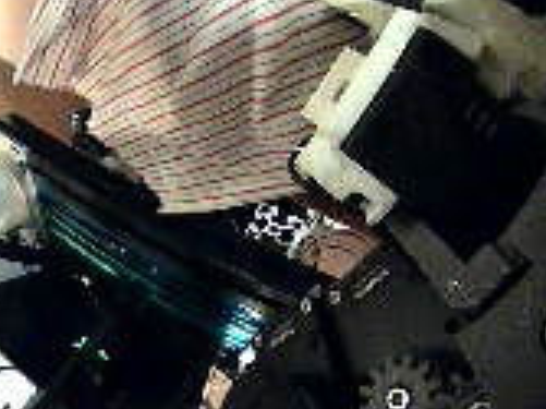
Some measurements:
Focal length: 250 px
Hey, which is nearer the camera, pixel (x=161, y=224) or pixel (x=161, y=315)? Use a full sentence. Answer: Looking at pixel (x=161, y=224) and pixel (x=161, y=315), what sits nearer the lens is pixel (x=161, y=224).
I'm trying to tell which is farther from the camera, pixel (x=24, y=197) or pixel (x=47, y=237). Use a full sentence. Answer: As for pixel (x=24, y=197) and pixel (x=47, y=237), the farther away is pixel (x=47, y=237).
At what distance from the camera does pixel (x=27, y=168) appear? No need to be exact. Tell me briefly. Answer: The camera depth at pixel (x=27, y=168) is 8 inches.
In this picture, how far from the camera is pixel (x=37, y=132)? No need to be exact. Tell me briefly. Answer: Pixel (x=37, y=132) is at a depth of 9 inches.
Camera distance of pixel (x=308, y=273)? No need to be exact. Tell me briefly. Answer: From the lens, pixel (x=308, y=273) is about 10 inches away.
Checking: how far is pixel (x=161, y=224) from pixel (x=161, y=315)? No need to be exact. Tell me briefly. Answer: Going straight from pixel (x=161, y=224) to pixel (x=161, y=315) covers 6 inches.
